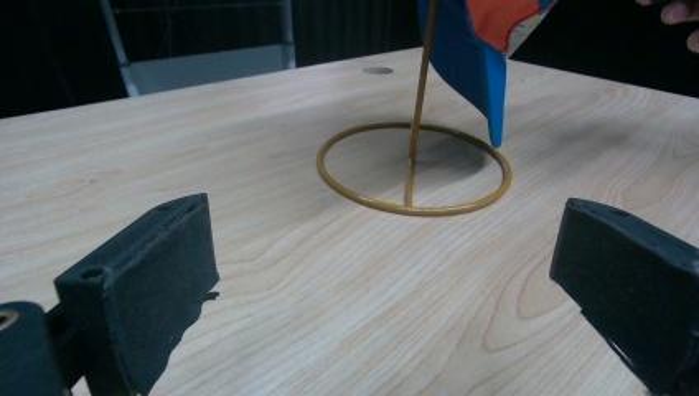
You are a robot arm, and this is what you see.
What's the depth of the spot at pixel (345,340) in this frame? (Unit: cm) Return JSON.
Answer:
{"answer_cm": 16.1}
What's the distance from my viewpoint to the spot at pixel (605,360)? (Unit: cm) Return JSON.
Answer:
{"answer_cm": 15.4}
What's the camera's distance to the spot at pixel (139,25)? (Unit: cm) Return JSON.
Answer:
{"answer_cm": 155.3}
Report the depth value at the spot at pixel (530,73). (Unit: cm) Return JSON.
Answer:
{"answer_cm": 57.4}
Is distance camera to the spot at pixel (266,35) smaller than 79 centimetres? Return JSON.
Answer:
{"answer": false}
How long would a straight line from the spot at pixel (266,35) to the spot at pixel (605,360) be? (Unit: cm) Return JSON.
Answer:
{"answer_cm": 212.5}
